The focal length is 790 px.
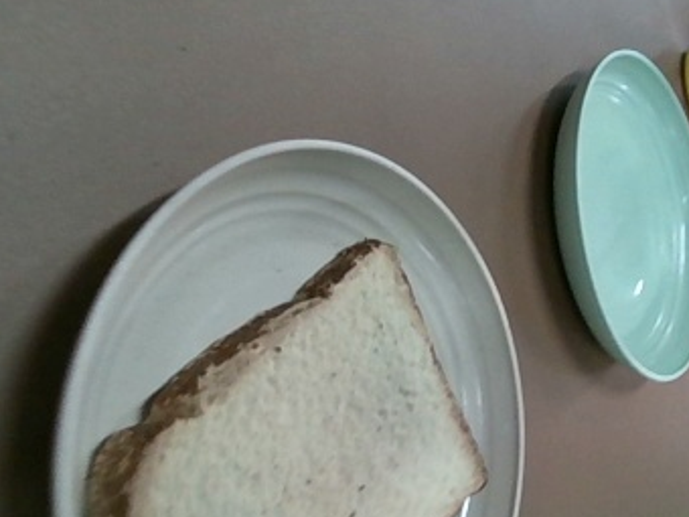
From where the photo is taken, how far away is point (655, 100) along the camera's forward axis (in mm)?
507

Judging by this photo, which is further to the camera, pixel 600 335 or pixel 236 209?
pixel 600 335

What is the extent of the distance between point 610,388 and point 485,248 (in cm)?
14.9

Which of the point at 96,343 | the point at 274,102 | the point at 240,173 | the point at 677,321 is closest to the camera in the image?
the point at 96,343

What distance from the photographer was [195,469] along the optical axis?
22.8 cm

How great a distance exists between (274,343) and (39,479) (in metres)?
0.075

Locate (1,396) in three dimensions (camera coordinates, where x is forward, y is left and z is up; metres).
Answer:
(0.211, 0.087, -0.035)

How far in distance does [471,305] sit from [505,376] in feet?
0.115

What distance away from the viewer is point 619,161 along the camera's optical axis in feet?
1.612

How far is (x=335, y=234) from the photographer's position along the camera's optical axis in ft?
0.970

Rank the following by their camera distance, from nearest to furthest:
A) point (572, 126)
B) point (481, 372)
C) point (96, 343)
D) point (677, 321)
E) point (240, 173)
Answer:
1. point (96, 343)
2. point (240, 173)
3. point (481, 372)
4. point (572, 126)
5. point (677, 321)

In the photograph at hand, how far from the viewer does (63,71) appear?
235 mm

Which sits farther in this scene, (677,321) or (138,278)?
(677,321)

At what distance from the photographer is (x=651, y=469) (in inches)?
19.29

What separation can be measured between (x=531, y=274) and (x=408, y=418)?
15.2cm

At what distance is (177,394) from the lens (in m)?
0.235

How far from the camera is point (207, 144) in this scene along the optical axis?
268mm

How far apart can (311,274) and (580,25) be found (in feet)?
0.974

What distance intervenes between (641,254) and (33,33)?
0.395 meters

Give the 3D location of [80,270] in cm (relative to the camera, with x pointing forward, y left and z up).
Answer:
(23.1, 7.3, -0.4)

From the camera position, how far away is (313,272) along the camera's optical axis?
288 millimetres

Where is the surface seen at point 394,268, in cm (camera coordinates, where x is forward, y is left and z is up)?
(28.9, -1.9, -0.4)

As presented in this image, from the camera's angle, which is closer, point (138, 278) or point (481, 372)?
point (138, 278)
